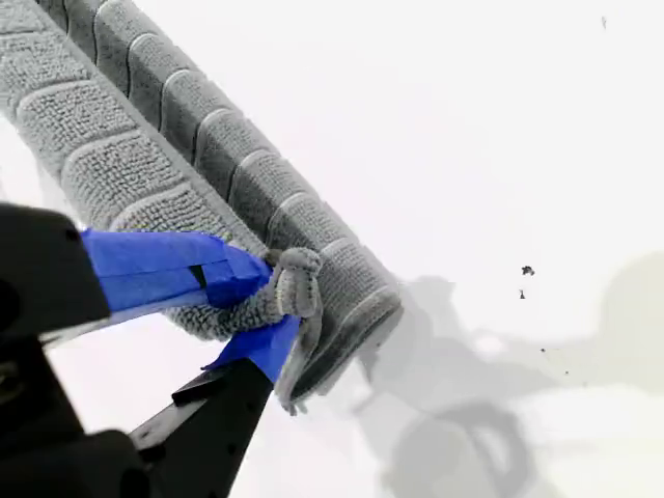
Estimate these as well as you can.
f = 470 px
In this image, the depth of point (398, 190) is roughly 16.1 cm.
